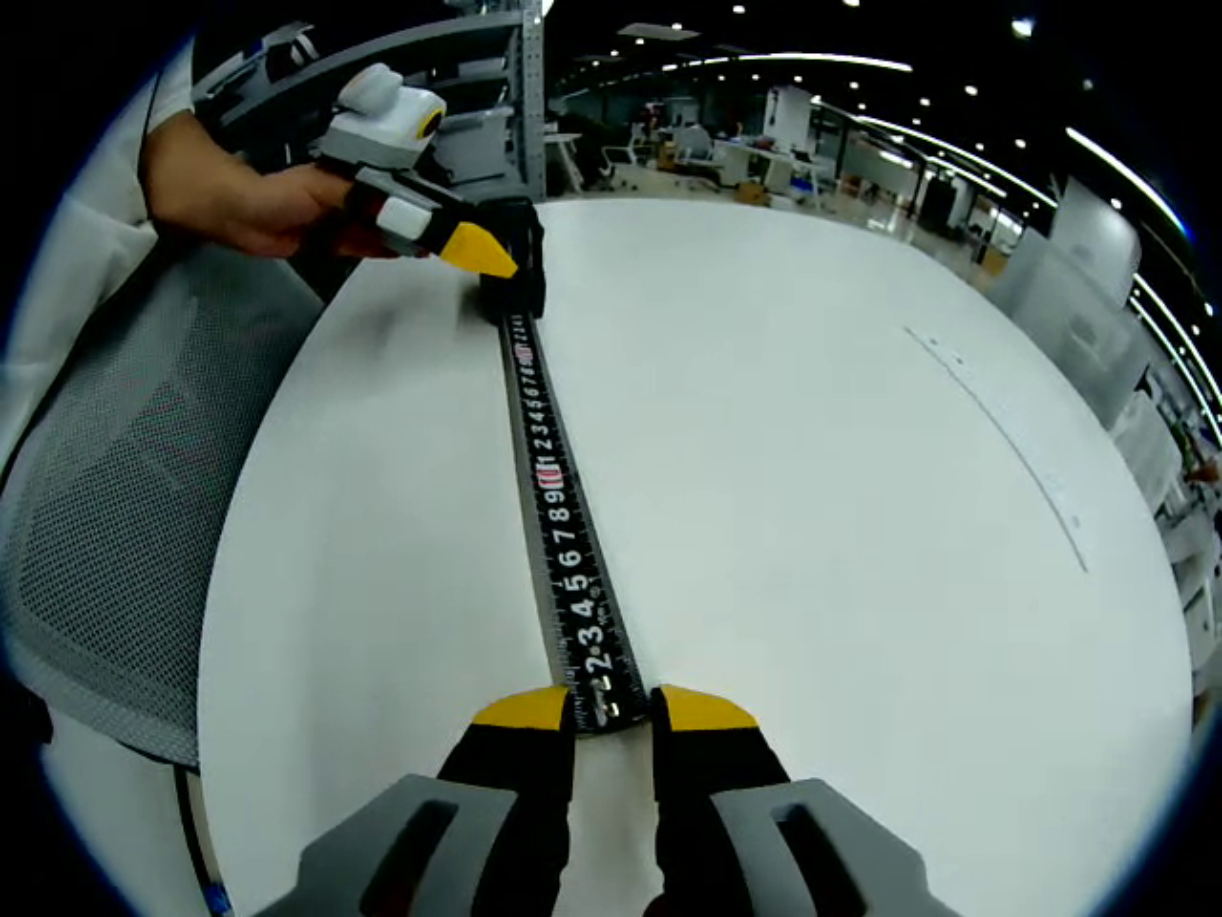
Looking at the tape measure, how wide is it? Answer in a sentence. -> The tape measure is roughly 26 mm across.
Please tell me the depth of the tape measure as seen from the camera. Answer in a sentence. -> From where the picture was taken, the tape measure is about 129 mm away.
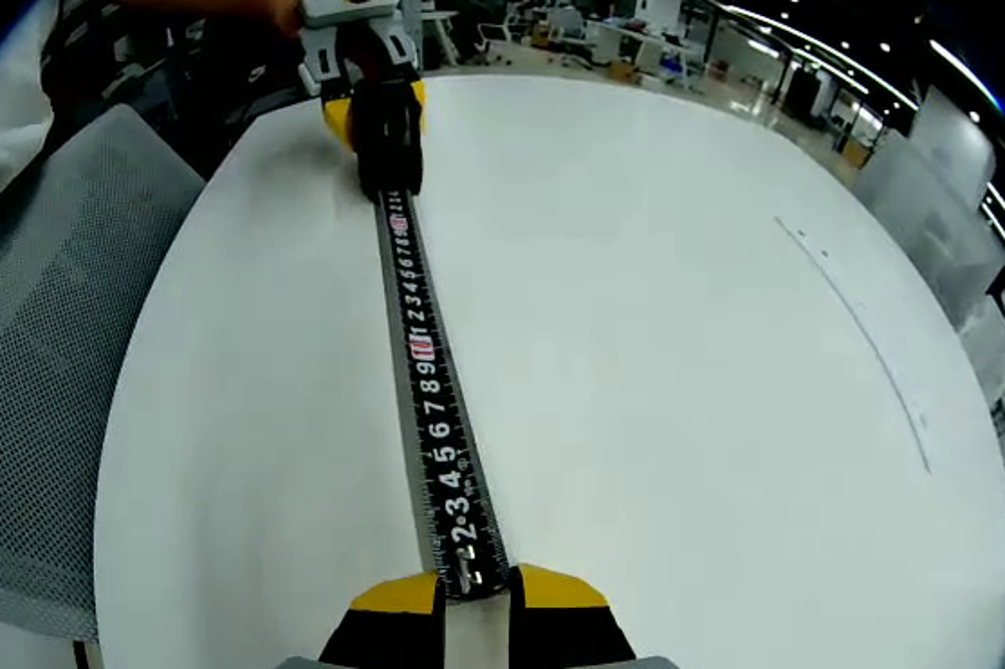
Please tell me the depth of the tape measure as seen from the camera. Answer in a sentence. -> From where the picture was taken, the tape measure is about 135 mm away.
